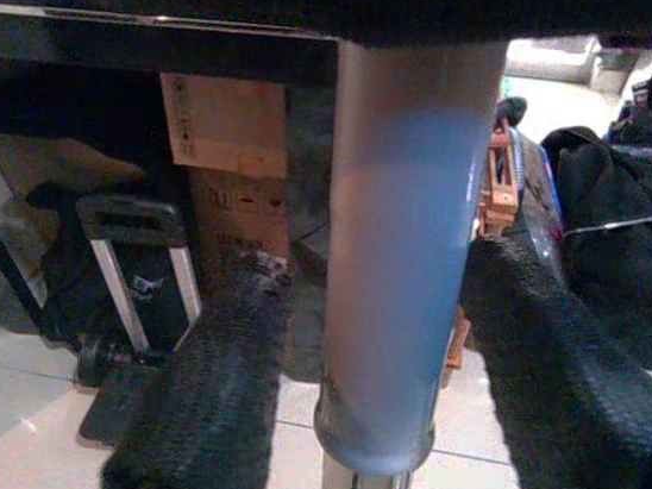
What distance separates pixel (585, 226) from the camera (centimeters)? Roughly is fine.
88 cm

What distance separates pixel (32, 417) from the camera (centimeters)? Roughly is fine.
88 cm

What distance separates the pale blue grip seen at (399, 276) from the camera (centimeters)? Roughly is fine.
8 cm

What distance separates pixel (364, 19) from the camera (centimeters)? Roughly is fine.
5 cm

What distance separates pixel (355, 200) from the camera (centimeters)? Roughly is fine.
8 cm

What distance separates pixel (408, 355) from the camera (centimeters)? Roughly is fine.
9 cm

